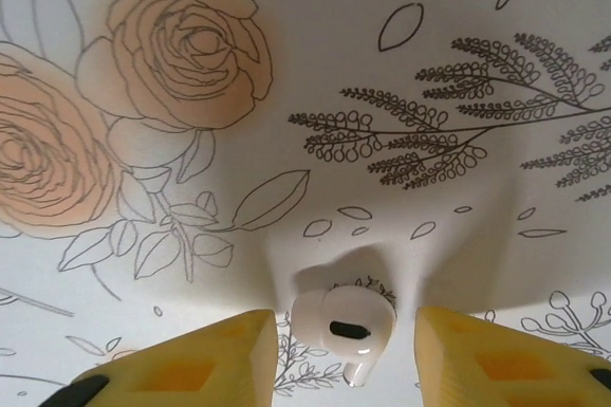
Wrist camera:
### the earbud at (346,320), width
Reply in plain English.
Something like 2.0 centimeters.

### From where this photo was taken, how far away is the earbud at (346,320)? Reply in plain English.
About 8.7 centimeters from the camera.

